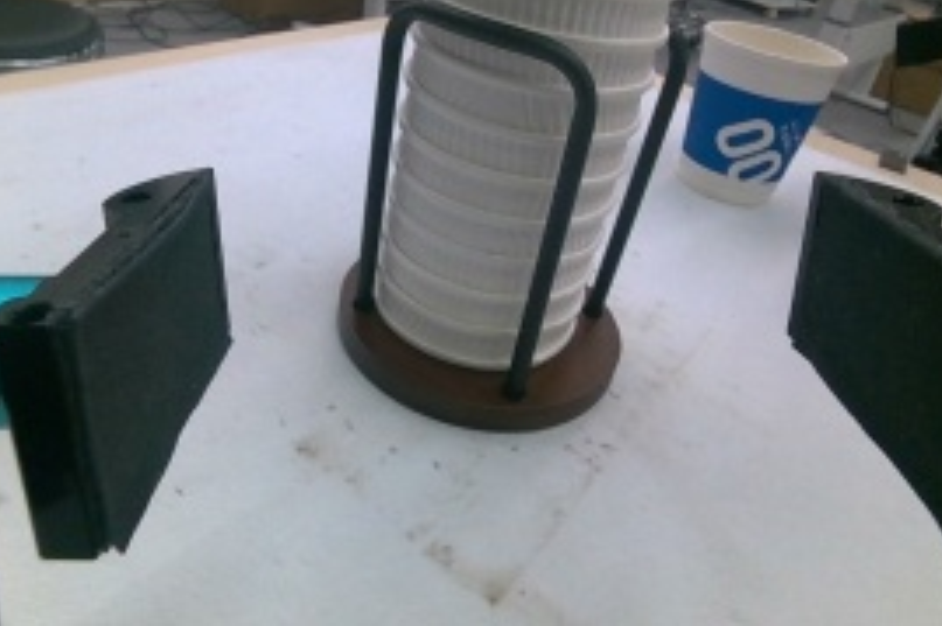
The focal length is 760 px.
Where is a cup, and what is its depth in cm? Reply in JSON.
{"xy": [768, 71], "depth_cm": 40.4}
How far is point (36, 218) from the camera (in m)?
0.314
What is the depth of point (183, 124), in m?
0.415
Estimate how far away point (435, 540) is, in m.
0.210
